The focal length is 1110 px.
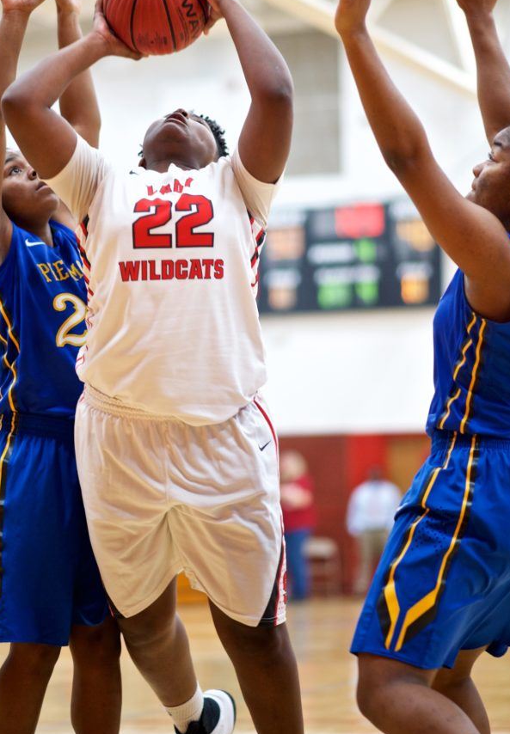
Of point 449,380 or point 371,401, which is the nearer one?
point 449,380

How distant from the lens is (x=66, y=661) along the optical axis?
8494 millimetres

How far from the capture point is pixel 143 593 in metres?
3.25

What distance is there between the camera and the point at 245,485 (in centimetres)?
312

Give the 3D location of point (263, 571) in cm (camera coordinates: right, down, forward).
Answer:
(2, 58, 313)

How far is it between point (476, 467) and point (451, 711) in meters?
0.60

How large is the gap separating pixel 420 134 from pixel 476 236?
294mm

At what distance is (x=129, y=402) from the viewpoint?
3107mm

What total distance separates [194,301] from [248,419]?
0.38m

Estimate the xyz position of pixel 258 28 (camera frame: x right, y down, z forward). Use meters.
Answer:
(0.01, -0.97, 3.15)

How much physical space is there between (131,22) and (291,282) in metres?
12.9

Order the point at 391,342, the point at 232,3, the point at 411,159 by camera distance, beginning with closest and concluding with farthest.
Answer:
the point at 411,159 < the point at 232,3 < the point at 391,342

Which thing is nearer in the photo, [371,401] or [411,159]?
[411,159]

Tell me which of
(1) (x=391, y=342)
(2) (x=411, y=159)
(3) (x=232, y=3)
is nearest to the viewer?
(2) (x=411, y=159)

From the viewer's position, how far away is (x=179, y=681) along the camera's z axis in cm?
361

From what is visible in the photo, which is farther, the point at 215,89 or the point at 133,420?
the point at 215,89

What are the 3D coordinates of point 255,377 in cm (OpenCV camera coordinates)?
(0, 3, 319)

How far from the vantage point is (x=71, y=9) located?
382 cm

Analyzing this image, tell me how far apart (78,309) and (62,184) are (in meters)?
0.54

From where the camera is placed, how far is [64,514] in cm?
338

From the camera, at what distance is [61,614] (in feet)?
10.9

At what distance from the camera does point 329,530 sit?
17.2 m

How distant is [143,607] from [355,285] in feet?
42.3
